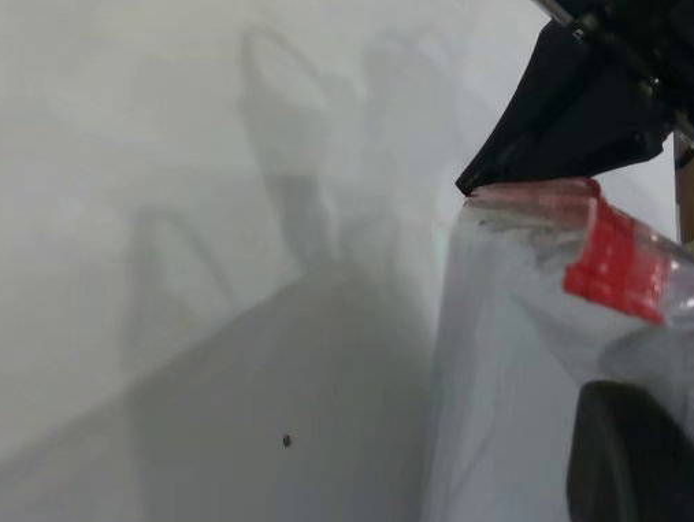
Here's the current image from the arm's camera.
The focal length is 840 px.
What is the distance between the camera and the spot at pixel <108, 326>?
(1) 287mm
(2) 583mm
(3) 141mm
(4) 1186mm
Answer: (1) 287mm
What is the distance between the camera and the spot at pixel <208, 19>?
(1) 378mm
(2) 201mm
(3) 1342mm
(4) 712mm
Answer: (1) 378mm
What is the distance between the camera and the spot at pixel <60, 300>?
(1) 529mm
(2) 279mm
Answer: (2) 279mm
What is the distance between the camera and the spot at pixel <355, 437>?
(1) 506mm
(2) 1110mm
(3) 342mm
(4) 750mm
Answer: (3) 342mm
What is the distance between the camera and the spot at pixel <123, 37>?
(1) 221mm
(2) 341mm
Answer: (2) 341mm
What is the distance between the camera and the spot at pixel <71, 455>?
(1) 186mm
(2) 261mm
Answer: (2) 261mm
